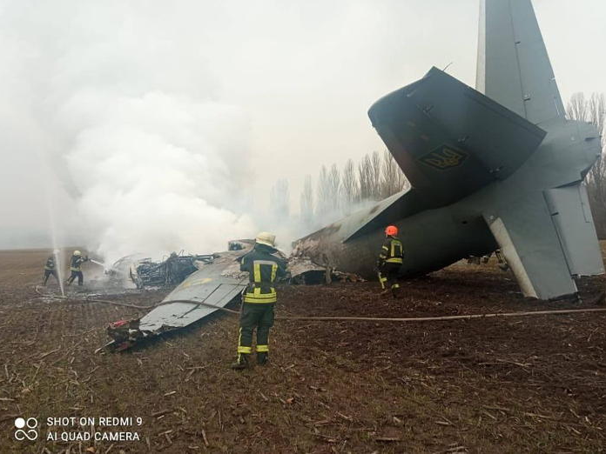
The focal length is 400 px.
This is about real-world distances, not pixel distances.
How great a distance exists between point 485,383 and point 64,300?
1228cm

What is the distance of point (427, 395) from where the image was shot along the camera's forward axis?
4.16 meters

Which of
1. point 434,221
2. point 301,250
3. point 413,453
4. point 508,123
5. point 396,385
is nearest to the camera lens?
point 413,453

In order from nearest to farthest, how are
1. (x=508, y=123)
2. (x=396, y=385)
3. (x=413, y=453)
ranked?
(x=413, y=453) → (x=396, y=385) → (x=508, y=123)

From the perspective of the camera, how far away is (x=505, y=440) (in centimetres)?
322

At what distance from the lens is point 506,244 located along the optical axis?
26.6 feet

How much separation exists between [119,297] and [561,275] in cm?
1156

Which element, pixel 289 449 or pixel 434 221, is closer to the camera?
pixel 289 449

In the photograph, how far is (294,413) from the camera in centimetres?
384

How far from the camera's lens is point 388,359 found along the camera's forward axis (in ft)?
17.5

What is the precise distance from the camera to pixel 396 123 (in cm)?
781

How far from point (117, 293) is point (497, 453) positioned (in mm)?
13402

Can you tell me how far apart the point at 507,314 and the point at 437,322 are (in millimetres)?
1221

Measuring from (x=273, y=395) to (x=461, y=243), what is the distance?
278 inches

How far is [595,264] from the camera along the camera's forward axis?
797 cm

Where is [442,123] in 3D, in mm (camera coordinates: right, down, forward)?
(2592, -1911, 7410)

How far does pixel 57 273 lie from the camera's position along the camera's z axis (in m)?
16.4

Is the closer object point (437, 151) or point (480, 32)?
point (437, 151)

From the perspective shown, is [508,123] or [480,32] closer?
[508,123]

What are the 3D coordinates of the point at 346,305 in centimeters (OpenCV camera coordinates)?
(97, 174, 881)

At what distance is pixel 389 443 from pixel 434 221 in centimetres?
739

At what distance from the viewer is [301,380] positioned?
4.70 metres

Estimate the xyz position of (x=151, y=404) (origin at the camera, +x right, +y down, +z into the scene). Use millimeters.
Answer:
(-1577, 1849, 4148)
